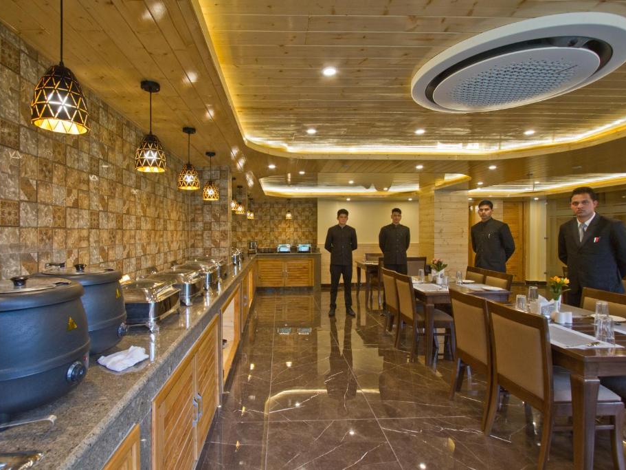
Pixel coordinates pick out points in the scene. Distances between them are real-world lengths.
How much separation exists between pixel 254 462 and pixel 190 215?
402cm

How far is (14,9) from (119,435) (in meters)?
1.93

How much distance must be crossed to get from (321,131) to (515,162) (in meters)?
3.11

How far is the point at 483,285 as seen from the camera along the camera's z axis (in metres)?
4.15

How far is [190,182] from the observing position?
347cm

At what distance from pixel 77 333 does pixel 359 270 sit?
724 cm

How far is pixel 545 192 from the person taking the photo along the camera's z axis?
9.34m

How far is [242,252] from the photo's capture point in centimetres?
713

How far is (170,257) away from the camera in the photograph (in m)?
4.46

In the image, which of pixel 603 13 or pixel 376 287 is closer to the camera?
pixel 603 13

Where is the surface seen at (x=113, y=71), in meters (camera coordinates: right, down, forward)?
(-1.28, -1.05, 2.30)

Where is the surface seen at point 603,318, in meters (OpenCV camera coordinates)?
(1.69, 0.48, 2.08)

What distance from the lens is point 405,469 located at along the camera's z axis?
6.91 ft

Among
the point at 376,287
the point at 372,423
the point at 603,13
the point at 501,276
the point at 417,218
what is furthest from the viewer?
the point at 417,218

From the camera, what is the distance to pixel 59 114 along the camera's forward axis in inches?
56.3

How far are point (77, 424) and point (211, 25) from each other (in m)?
2.18

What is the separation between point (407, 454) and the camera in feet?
7.37

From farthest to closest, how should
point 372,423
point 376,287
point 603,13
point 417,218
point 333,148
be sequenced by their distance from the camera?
point 417,218
point 376,287
point 333,148
point 372,423
point 603,13

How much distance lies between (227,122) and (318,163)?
7.63ft

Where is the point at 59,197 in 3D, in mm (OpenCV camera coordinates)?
(-1581, -236, 2228)

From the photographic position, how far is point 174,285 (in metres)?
2.37

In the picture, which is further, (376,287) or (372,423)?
(376,287)

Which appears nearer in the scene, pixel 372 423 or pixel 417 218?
pixel 372 423
